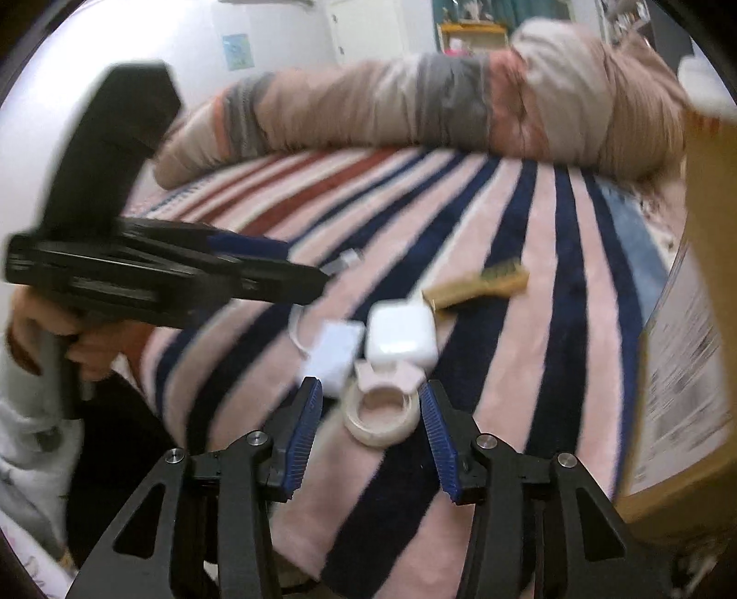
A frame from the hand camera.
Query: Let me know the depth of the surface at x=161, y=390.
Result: 17.5cm
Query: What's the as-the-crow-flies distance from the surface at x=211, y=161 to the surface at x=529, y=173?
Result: 83.5cm
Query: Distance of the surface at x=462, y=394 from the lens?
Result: 14.6cm
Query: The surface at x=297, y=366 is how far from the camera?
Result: 17.6cm
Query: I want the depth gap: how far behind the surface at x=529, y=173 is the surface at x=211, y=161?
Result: 28.4cm
